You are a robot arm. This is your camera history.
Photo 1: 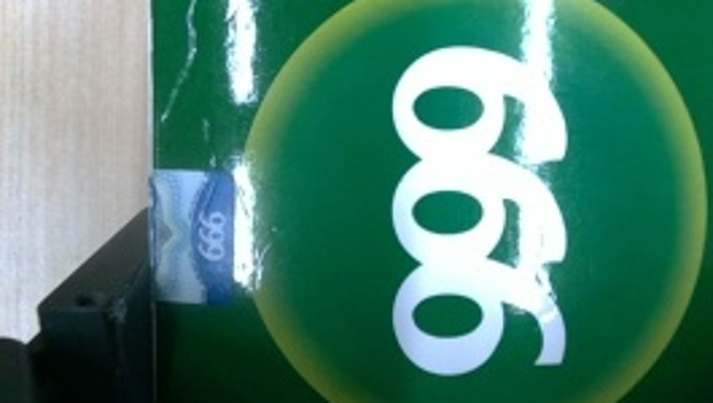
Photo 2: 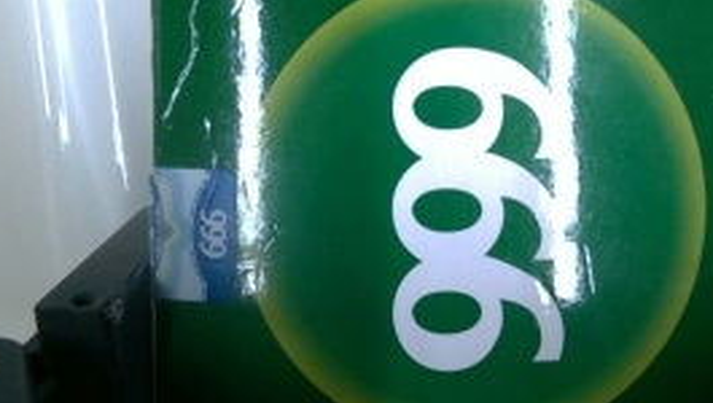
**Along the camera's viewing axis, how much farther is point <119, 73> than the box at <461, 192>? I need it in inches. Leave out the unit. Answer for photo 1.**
4.6

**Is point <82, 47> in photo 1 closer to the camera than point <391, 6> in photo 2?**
No

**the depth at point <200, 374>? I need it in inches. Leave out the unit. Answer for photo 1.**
2.6

